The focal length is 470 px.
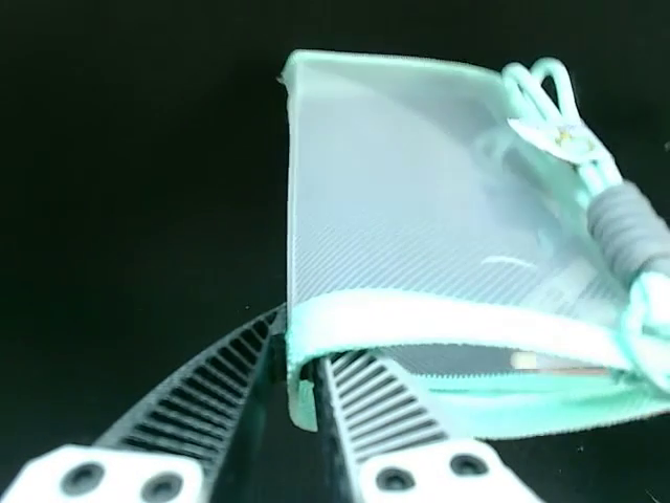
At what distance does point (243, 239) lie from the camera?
0.331 metres

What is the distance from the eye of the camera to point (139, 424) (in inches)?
3.53

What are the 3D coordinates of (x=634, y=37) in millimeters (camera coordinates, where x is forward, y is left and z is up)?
(319, -203, 148)

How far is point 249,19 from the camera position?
34.4 cm

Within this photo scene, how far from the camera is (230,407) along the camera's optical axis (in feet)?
0.328

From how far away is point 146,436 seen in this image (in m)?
0.087

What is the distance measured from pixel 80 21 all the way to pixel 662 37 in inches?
16.66

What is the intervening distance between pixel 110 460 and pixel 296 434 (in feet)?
0.846

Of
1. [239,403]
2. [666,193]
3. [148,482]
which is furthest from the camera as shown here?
[666,193]

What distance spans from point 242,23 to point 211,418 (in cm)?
32.2

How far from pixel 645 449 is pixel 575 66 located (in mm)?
247

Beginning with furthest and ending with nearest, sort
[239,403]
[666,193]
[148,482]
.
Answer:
[666,193] → [239,403] → [148,482]

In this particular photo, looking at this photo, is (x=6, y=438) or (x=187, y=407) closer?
(x=187, y=407)

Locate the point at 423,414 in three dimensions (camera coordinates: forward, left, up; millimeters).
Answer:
(93, -17, -31)

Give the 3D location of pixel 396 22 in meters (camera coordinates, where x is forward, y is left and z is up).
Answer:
(0.343, -0.045, 0.169)

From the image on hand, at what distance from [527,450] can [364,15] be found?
0.311m

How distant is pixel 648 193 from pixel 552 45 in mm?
118

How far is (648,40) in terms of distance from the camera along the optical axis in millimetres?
317

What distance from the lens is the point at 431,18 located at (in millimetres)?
343

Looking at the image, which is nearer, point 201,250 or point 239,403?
point 239,403

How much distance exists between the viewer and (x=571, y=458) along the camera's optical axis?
286mm

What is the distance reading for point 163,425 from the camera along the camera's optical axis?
91 millimetres
